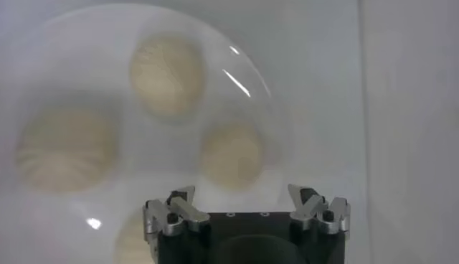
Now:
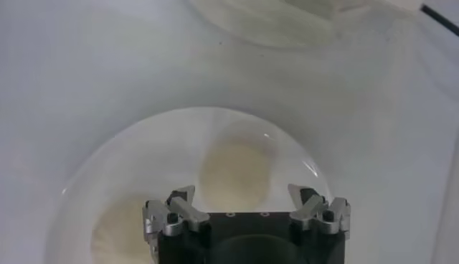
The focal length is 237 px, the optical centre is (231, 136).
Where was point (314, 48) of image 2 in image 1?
out of view
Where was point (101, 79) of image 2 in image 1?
out of view
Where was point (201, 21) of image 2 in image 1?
out of view
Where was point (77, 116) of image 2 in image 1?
out of view
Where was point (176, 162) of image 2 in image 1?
[99, 69]
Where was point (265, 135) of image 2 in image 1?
[187, 30]
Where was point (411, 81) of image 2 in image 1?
out of view
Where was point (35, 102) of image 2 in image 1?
out of view
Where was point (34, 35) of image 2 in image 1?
out of view
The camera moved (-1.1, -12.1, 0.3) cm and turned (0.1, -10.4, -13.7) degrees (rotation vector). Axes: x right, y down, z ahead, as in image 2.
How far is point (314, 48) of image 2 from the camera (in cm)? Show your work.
In image 1: out of view, so can't triangulate
Depth by eye ≈ 29.6 cm
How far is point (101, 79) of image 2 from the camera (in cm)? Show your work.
In image 1: out of view, so can't triangulate
Depth by eye ≈ 24.7 cm
